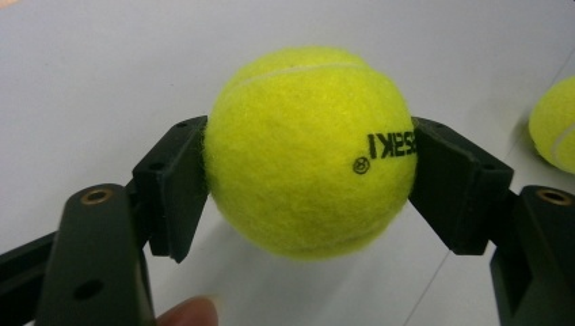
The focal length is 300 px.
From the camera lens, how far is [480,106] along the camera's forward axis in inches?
8.59

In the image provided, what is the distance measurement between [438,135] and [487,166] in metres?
0.019

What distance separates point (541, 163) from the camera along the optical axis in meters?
0.207

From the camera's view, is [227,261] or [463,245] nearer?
[463,245]

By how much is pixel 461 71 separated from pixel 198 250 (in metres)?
0.230

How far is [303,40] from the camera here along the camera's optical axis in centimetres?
21.3

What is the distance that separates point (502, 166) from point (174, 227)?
0.286 ft

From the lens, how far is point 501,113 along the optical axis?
0.718ft

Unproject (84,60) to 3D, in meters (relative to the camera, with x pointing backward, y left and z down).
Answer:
(-0.179, 0.124, -0.063)

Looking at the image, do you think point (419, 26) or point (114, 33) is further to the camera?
point (419, 26)

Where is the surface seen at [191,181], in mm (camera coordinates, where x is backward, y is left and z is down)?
(-90, 29, 6)

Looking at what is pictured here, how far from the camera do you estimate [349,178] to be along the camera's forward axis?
0.079 meters

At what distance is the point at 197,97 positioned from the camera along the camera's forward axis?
0.180 m

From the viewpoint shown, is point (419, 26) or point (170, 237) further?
point (419, 26)

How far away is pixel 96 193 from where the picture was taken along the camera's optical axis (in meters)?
0.075

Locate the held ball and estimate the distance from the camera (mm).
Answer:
(308, 154), 78 mm

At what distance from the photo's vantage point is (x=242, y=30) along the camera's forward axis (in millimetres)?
207

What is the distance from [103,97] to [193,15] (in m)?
0.084
